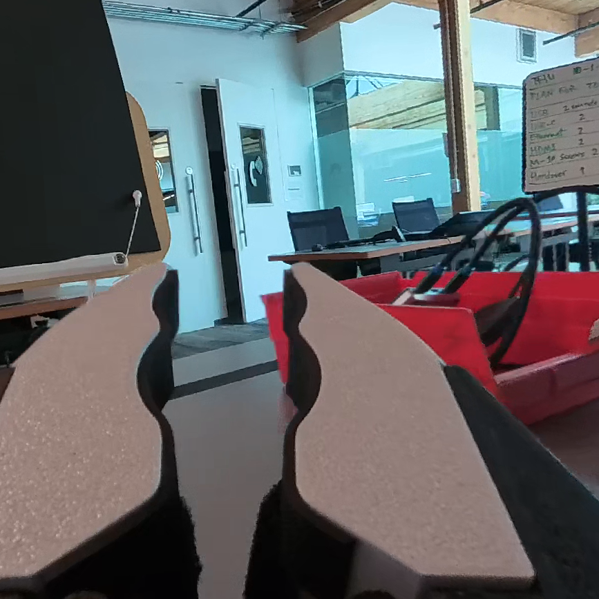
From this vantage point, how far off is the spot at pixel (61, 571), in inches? Roughly 2.3 inches.
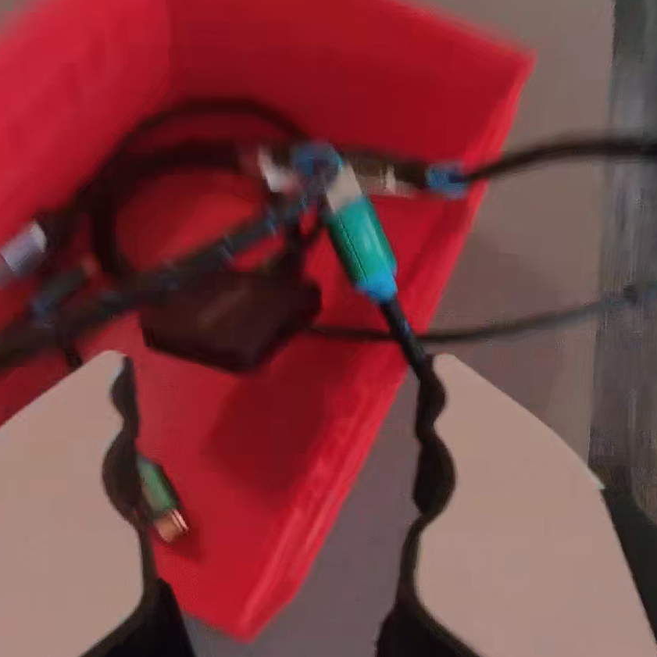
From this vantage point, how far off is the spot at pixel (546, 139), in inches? Roughly 18.0 inches.
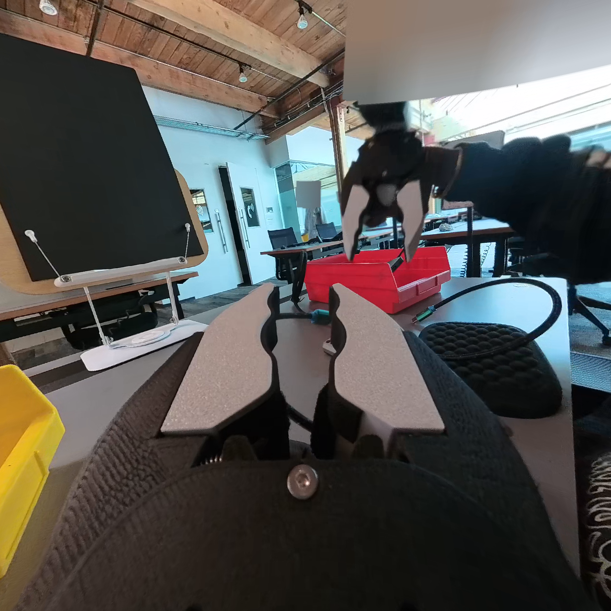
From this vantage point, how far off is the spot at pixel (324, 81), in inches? Roughly 165.2 inches.
